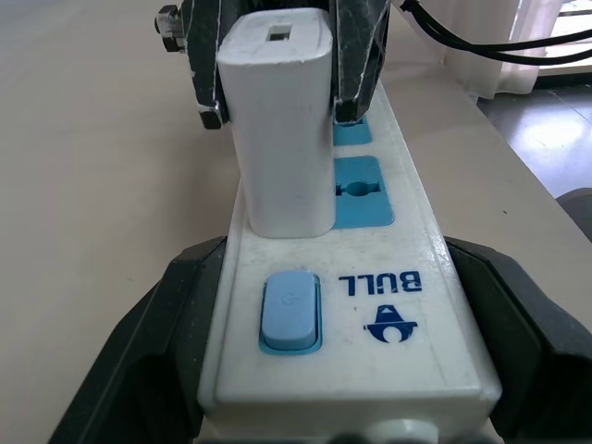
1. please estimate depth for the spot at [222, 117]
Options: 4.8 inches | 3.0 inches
3.0 inches
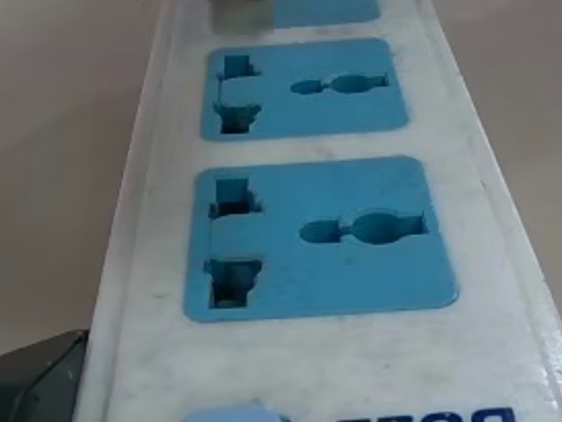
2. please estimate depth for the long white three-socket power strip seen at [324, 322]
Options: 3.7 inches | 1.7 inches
3.7 inches
